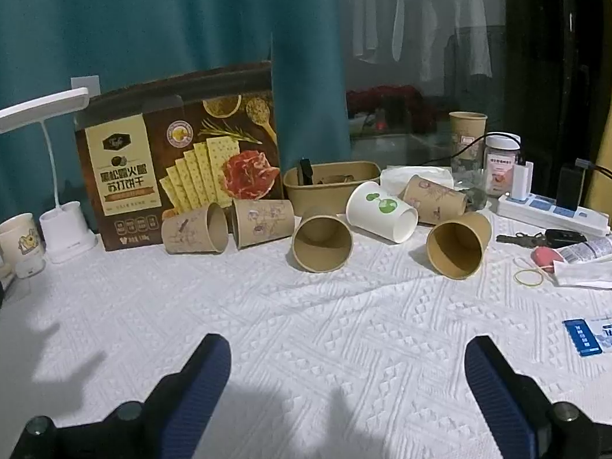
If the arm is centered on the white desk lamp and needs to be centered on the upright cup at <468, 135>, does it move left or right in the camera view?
right
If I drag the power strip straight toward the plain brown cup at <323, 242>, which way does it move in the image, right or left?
left
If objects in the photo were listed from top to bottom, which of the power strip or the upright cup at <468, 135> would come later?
the power strip
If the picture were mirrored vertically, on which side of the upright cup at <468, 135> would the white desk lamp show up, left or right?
left
